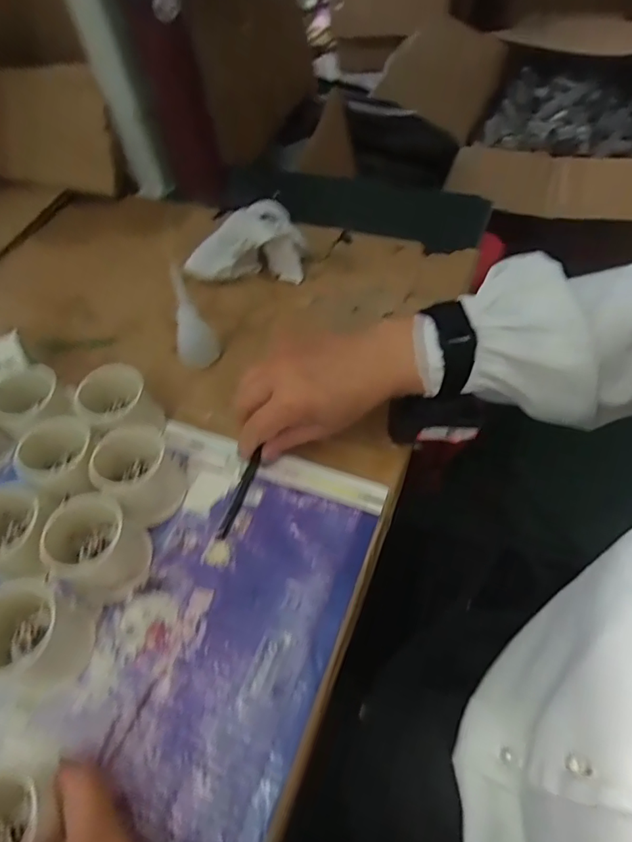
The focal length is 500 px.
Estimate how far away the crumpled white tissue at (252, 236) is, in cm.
51.5
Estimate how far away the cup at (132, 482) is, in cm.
36.2
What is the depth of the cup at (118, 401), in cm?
39.9
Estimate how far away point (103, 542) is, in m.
0.311
